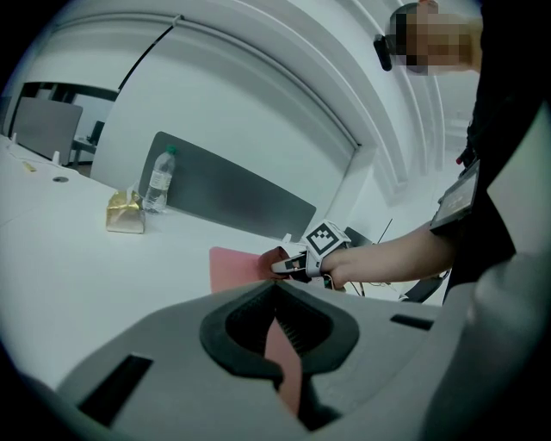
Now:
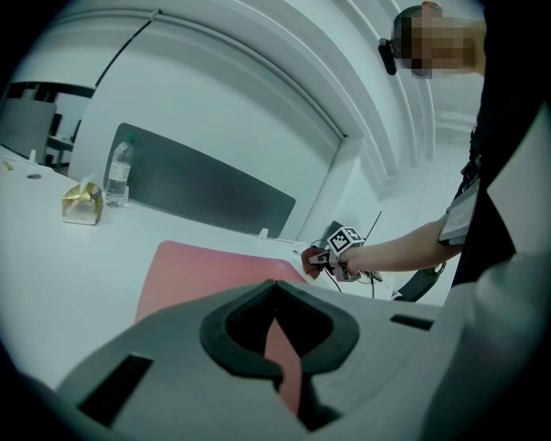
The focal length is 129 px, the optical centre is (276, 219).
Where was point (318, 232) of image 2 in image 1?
hidden
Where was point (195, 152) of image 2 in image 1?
[232, 165]
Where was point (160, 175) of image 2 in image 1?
[199, 184]
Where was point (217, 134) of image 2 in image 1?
[243, 144]
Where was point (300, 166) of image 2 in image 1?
[317, 175]
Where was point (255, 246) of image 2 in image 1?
hidden
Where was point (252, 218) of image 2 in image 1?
[277, 224]
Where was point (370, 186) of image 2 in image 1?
[381, 193]
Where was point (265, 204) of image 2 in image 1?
[290, 212]
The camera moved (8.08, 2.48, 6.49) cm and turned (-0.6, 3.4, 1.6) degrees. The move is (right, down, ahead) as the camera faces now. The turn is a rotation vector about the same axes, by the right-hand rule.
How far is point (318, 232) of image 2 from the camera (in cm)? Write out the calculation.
Match in image 1: hidden, so can't triangulate
Depth ≈ 104.0 cm
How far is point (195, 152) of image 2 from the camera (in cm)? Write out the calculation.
Match in image 1: (232, 165)
Lens distortion: too large to triangulate
Depth ≈ 36.9 cm
